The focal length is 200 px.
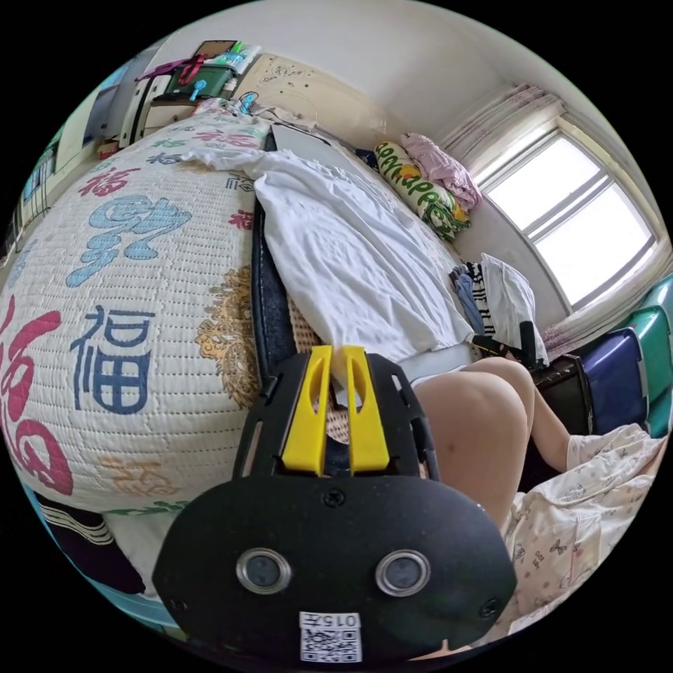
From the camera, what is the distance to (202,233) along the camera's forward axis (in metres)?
0.279

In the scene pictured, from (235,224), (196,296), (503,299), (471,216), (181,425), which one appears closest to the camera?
(181,425)

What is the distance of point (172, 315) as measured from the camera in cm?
20.4

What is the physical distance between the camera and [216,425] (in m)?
0.186

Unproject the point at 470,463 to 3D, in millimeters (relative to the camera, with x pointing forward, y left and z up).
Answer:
(192, -172, -156)

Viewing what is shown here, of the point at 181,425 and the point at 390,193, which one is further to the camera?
the point at 390,193

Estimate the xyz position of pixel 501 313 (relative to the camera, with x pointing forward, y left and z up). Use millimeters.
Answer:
(788, -829, 149)

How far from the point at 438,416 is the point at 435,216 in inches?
90.07

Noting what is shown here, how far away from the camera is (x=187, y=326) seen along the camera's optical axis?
0.691 ft

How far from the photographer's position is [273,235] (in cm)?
31.7

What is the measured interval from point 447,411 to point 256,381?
0.275 meters

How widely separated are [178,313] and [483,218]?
2966 millimetres

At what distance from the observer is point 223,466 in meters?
0.174

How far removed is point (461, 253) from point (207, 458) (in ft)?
9.593

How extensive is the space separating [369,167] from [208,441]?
3.109m

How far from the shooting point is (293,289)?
29.2 centimetres

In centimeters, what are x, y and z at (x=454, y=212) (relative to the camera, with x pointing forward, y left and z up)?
(172.4, -133.5, 150.0)

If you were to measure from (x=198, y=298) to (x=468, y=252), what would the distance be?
9.228ft

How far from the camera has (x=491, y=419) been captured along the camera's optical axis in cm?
21.2

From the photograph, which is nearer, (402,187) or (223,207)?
(223,207)

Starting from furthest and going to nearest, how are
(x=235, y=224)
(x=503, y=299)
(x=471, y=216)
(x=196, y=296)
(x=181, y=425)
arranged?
(x=471, y=216) > (x=503, y=299) > (x=235, y=224) > (x=196, y=296) > (x=181, y=425)

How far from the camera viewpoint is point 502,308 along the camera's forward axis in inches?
31.10

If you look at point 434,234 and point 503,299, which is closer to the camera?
point 503,299
